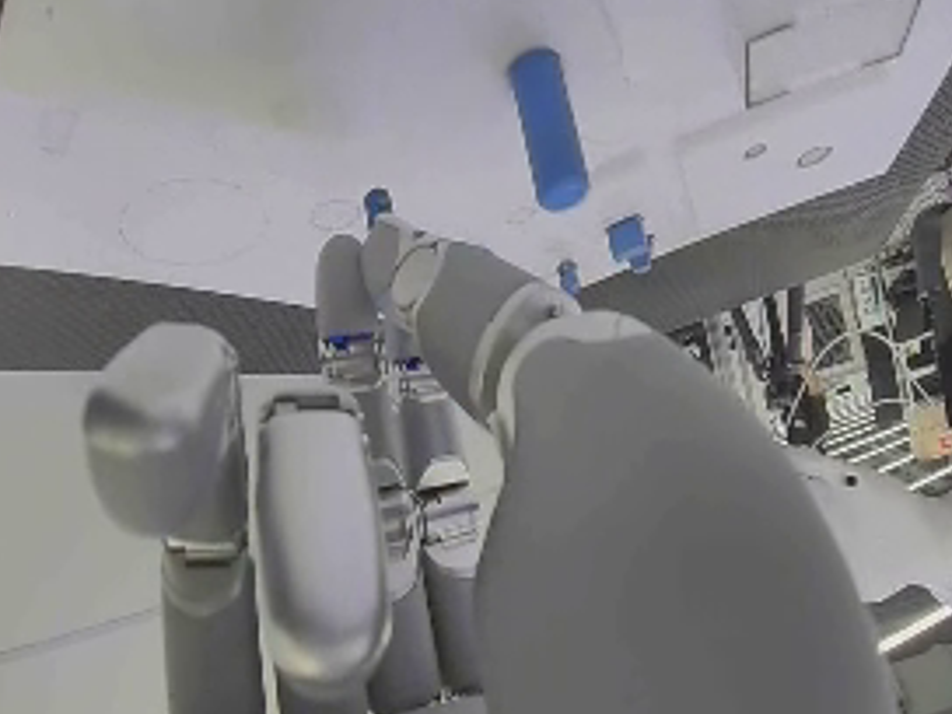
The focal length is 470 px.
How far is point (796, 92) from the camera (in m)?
0.17
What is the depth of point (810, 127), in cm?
20.1
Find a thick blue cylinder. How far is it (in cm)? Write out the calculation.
Location: (537, 78)
Edge pixels: (531, 50), (566, 207)
Size in pixels = √((566 - 531)² + (207 - 50)²) = 161 px
Real size ≈ 4.4 cm
Distance = focal length · real size / size in pixels = 470 · 4.4 / 161 = 12.8 cm
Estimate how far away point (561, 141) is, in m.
0.12
